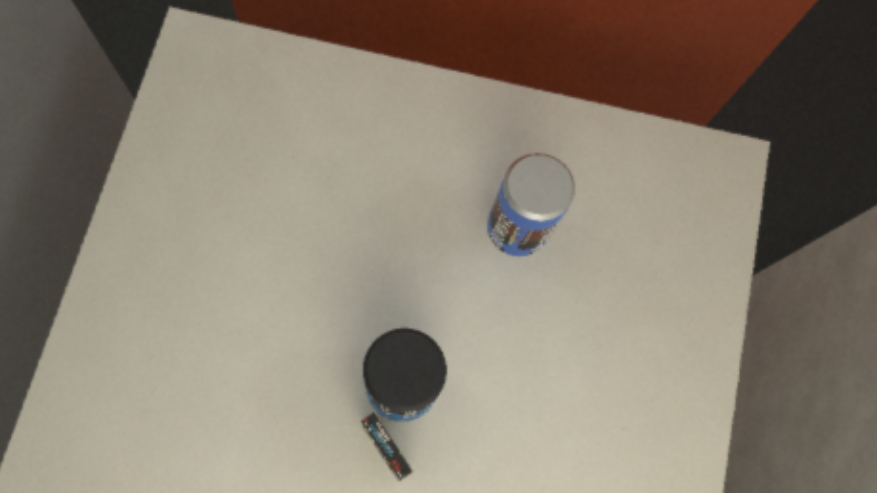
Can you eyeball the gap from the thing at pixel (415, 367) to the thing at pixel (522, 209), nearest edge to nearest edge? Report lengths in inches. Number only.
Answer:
5.4
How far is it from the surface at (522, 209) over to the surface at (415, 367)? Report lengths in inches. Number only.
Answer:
6.8
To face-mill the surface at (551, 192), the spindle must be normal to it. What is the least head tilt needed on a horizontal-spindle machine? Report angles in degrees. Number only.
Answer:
90
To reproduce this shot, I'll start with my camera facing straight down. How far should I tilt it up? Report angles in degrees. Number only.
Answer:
18
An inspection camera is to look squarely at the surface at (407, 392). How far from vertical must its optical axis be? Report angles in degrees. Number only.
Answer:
0
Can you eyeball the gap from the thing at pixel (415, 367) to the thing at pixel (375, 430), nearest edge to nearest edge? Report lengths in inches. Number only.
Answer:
0.3
